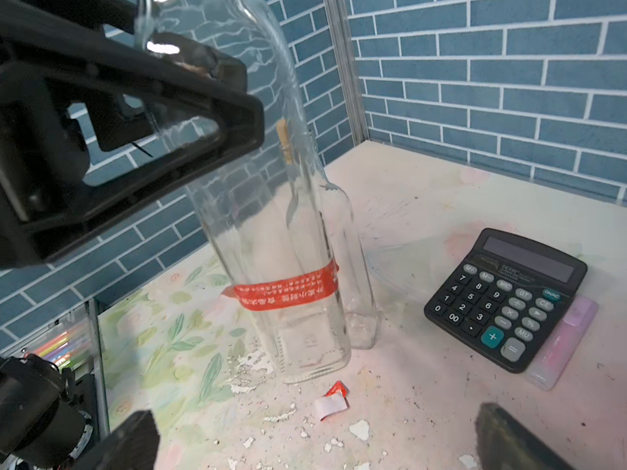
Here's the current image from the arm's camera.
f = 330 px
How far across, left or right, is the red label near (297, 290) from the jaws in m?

0.006m to the left

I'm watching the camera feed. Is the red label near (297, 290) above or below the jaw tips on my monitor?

above

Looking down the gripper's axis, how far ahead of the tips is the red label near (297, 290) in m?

0.082m

